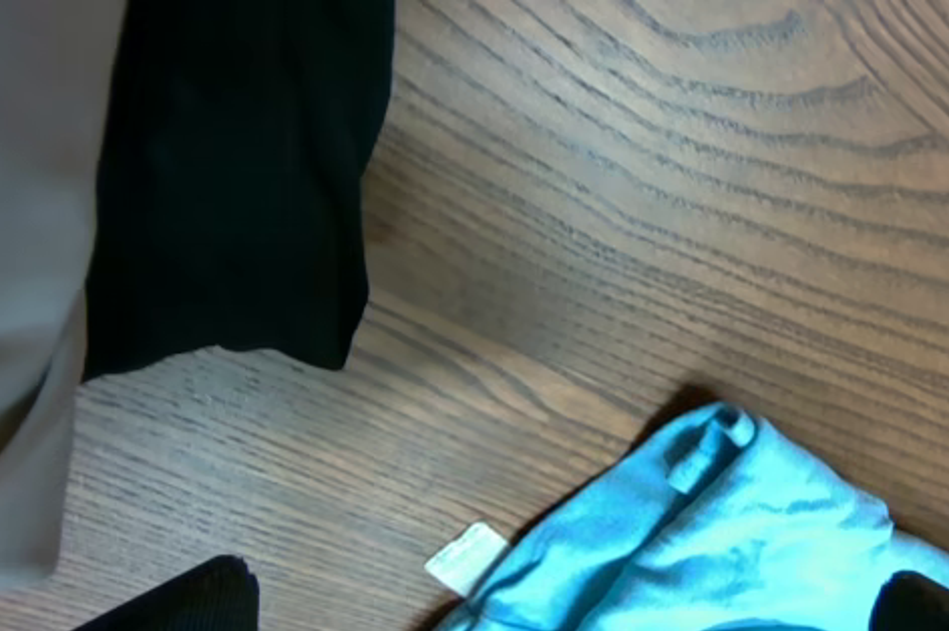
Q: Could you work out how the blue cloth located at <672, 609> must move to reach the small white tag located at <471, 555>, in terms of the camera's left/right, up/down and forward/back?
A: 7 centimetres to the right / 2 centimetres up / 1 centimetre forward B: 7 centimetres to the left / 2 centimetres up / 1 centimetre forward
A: B
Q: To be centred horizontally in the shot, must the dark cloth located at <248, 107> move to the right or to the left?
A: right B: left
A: A
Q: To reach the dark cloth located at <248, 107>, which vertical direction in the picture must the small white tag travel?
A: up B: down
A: A
